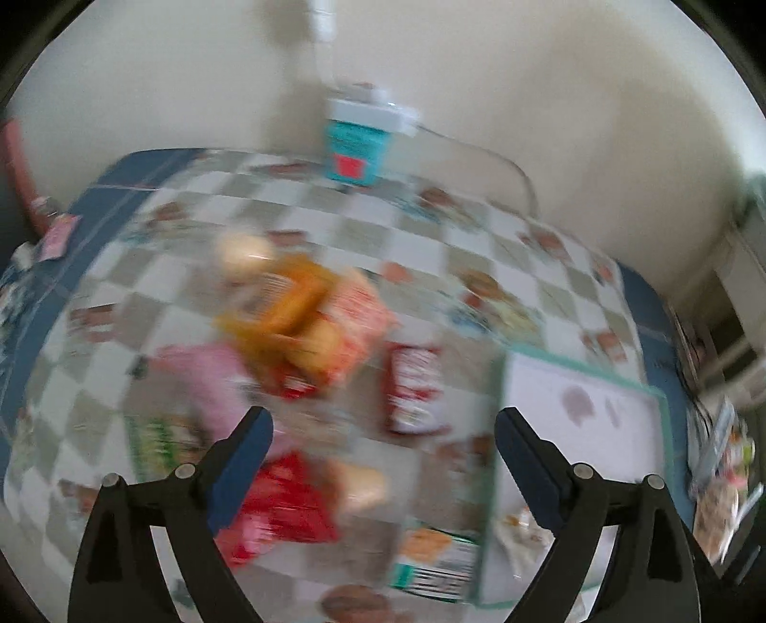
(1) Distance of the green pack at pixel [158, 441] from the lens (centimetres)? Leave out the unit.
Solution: 16.1
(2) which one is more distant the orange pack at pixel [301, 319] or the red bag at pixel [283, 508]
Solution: orange pack
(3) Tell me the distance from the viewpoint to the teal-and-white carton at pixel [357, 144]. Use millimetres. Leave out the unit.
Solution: 333
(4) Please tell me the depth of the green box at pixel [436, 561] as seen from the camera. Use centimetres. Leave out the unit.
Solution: 15.2
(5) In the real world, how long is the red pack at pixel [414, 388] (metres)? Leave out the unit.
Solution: 0.072
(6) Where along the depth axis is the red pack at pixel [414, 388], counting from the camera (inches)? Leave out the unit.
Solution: 8.7
